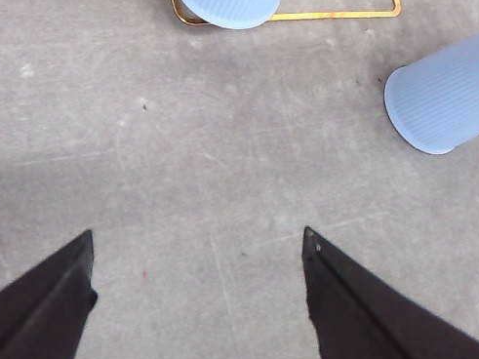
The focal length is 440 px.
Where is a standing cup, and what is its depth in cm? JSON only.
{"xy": [449, 96], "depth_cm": 33.9}
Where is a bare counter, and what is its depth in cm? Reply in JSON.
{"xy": [20, 99], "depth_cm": 28.6}
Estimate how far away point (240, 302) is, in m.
0.29
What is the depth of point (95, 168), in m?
0.29
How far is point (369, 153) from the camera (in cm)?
36.5
